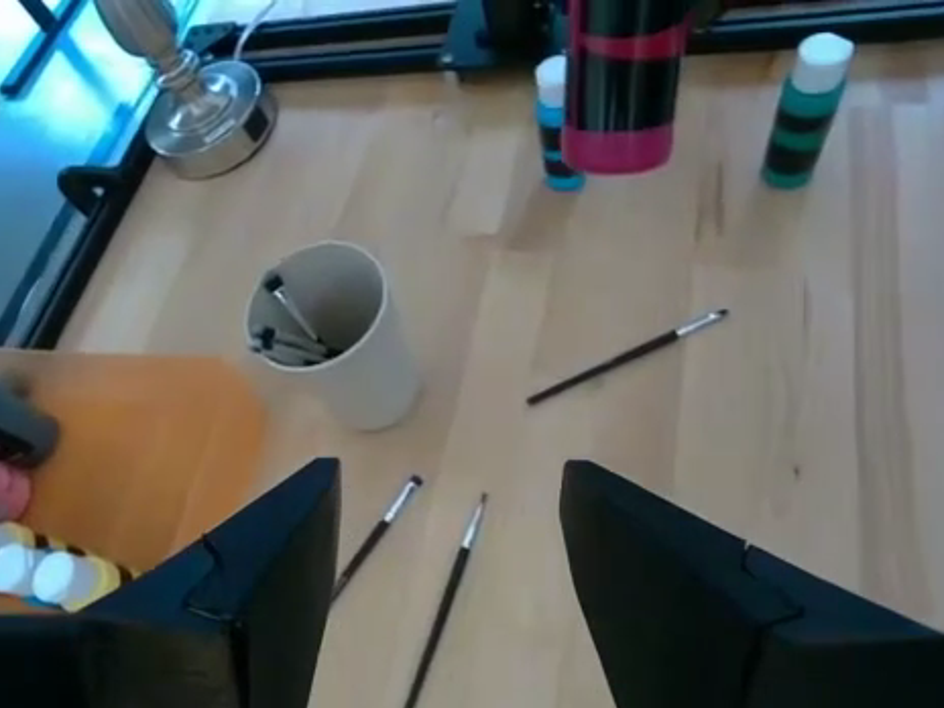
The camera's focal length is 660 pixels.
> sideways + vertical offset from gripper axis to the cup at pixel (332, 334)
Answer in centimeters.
Left 4.8 cm and down 6.7 cm.
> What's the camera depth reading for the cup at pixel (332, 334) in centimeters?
About 42.7 cm.
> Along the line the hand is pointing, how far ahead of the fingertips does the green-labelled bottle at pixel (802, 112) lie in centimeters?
About 33.9 cm.
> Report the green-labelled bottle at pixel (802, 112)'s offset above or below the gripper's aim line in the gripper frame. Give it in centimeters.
Up 6.9 cm.
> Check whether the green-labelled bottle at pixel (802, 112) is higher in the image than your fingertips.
Yes.
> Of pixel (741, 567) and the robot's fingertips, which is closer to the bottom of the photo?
Pixel (741, 567).
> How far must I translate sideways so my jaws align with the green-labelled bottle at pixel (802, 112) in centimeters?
Right 24.5 cm.
